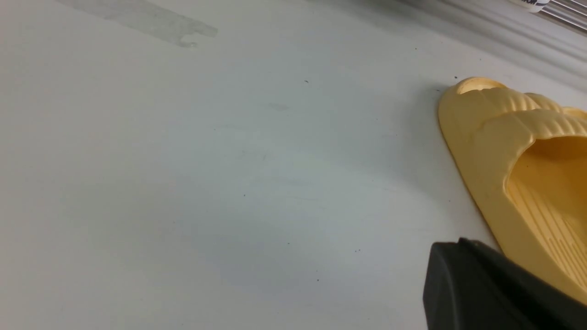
Input: Which one's nearer, the spot at [42, 316] or the yellow slide at [504, 151]?
Output: the spot at [42, 316]
Input: Estimate how far from the lens the spot at [523, 142] is.
Output: 282 millimetres
Input: Looking at this photo, what's the depth of the spot at [511, 120]?
Output: 303 millimetres
Input: In this image, which is closer: the spot at [136, 85] or the spot at [97, 261]?
Output: the spot at [97, 261]
Input: Which one is deeper in the image, the spot at [219, 66] or the spot at [535, 262]?
Output: the spot at [219, 66]
Input: How far does the spot at [523, 142] sit from the yellow slide at [504, 151]?
Output: 13 millimetres
